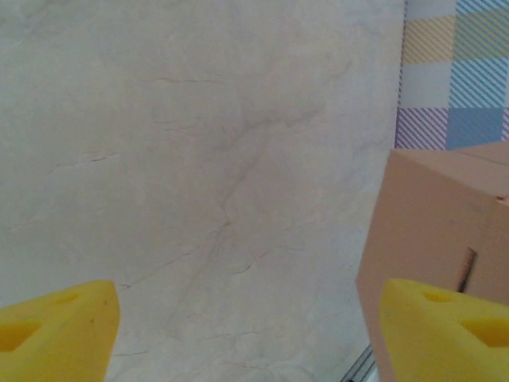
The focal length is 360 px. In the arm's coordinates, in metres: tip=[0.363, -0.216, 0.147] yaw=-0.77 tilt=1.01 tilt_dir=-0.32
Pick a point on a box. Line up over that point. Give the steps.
Box: at (436, 226)
Where the gripper would land: (19, 226)
Gap right in the image ≈ 0.091 m
Gap up in the image ≈ 0.004 m
Image right, in the arm's axes = (cos(yaw), sin(yaw)) = (cos(-0.77), sin(-0.77)) = (0.718, -0.696)
Image up, in the arm's axes = (-sin(yaw), cos(yaw)) = (0.696, 0.718)
Move = gap right * image right + gap up * image up = 0.091 * (0.718, -0.696) + 0.004 * (0.696, 0.718) = (0.068, -0.060) m
New position = tip + move = (0.363, -0.216) + (0.068, -0.060) = (0.431, -0.276) m
Distance to move = sqrt(0.068^2 + (-0.060)^2) = 0.091 m
Lined up already (within 0.02 m)? 0.091 >= 0.02, so no
